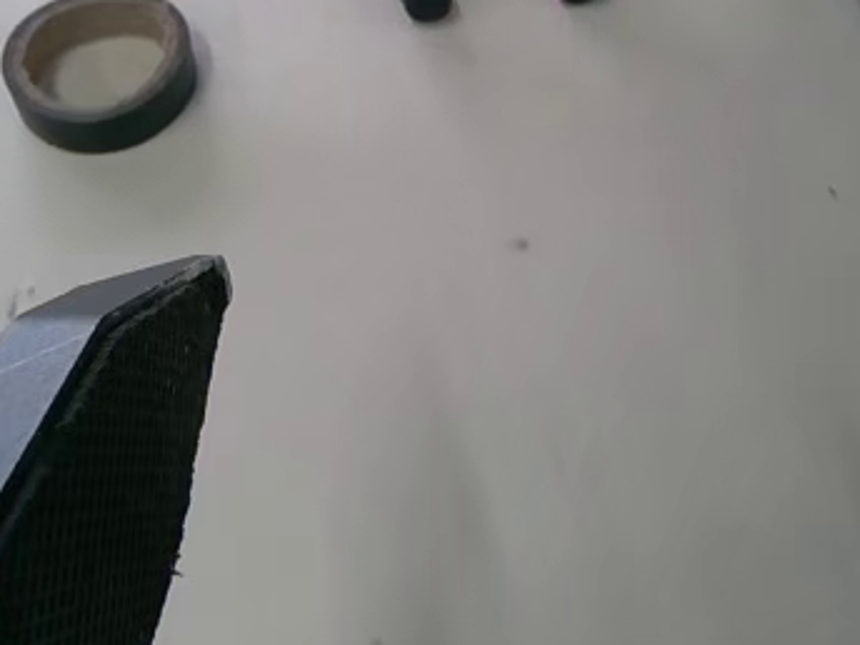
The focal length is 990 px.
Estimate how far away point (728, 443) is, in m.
0.193
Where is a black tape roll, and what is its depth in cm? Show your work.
Location: (83, 16)
Edges: (8, 89), (192, 52)
Size in pixels = sqrt((192 - 8)^2 + (89 - 52)^2) = 188 px
Physical size ≈ 4.1 cm
Distance = focal length * physical size / size in pixels = 990 * 4.1 / 188 = 21.6 cm
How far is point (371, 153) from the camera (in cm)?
22.7
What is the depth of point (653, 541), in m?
0.181
